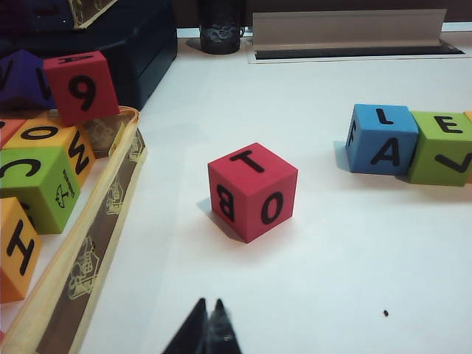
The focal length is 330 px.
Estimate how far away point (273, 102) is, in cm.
46.3
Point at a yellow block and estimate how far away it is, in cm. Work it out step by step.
Pixel: (22, 243)
Opposite edges: (21, 206), (21, 299)
Span in the image = 299 - 206 = 93 px
Physical span: about 6.4 cm
Distance from the camera = focal length * physical span / span in the image = 330 * 6.4 / 93 = 22.7 cm
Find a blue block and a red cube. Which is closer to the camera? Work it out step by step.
Blue block: at (382, 136), depth: about 30.1 cm
Red cube: at (253, 184), depth: about 24.3 cm
Comparison: 24.3 < 30.1
Closer to the camera: red cube
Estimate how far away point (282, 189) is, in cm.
25.6
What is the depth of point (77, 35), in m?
0.41
